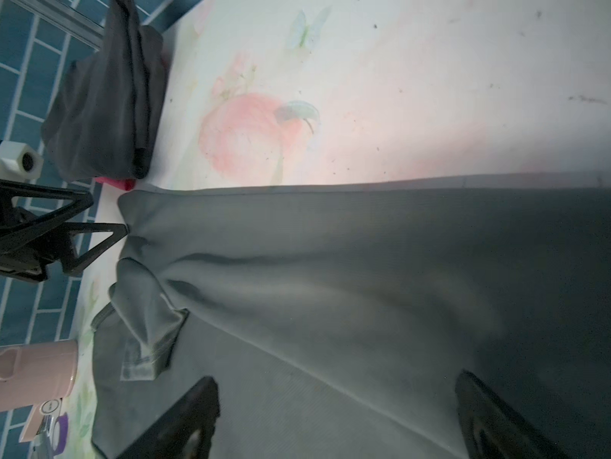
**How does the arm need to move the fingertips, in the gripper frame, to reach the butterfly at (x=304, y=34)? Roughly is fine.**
2 cm left, then 13 cm up, then 19 cm forward

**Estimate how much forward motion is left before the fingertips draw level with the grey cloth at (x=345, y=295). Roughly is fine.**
6 cm

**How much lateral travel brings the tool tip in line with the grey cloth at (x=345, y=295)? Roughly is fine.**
1 cm right

